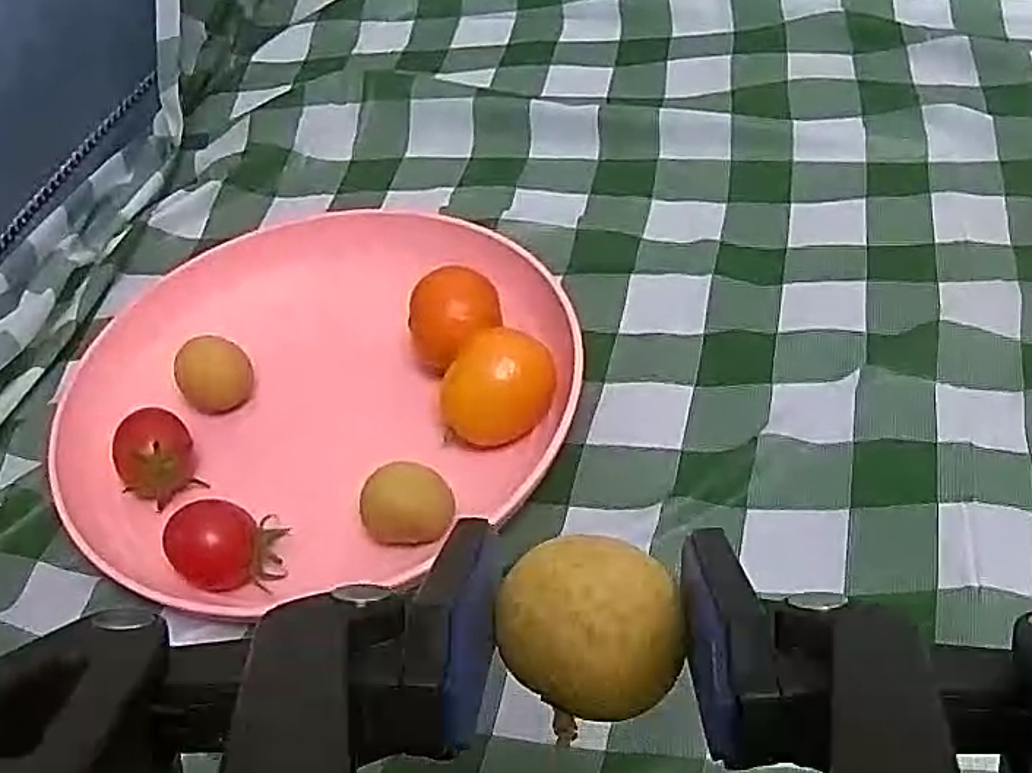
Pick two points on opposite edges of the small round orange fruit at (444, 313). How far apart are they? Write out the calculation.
Actual span ≈ 3.5 cm
Endpoints: (412, 341), (488, 278)
Span in pixels = sqrt((488 - 412)^2 + (341 - 278)^2) = 99 px
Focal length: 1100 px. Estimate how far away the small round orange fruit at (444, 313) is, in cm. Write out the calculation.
Distance from the camera = focal length * actual span / span in pixels = 1100 * 3.5 / 99 = 38.9 cm
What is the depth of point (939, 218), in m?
0.438
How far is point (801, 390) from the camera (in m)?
0.376
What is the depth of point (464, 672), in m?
0.103
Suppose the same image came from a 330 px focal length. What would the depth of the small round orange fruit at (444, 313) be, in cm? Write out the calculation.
Distance from the camera = focal length * actual span / span in pixels = 330 * 3.5 / 99 = 11.7 cm
